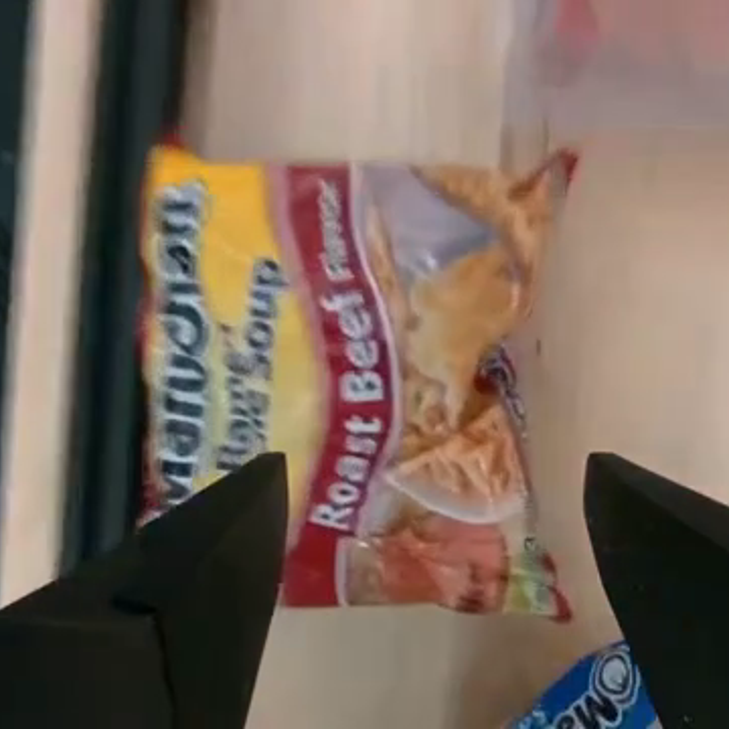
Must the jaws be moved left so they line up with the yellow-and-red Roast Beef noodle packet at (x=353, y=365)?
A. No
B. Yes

B

